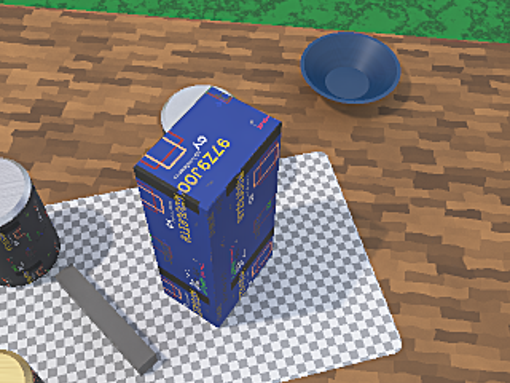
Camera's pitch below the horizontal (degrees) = 56
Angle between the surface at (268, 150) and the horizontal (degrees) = 89
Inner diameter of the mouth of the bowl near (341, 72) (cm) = 10
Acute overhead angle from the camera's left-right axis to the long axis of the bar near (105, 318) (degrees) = 45
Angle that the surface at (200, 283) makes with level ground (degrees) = 90
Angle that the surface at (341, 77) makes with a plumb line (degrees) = 90
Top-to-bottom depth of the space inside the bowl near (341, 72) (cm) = 3
